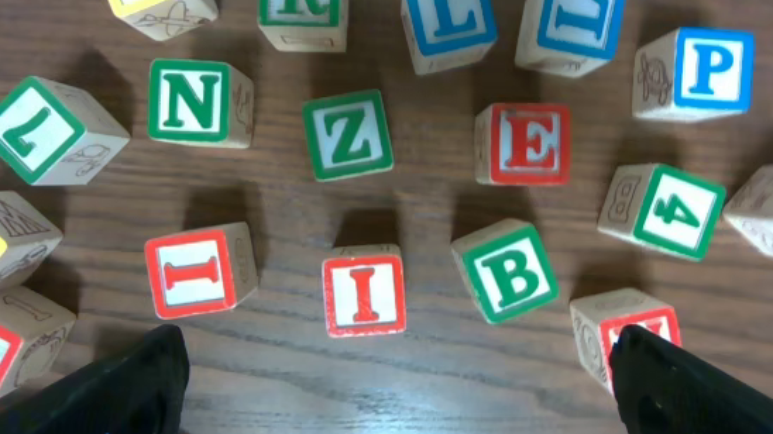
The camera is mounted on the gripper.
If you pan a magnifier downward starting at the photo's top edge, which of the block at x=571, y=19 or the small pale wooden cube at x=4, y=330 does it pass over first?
the block
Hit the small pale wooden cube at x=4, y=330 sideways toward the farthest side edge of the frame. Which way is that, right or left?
right
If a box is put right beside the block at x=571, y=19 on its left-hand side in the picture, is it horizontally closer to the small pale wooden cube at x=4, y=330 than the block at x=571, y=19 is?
yes
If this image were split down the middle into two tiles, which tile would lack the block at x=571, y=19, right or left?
left
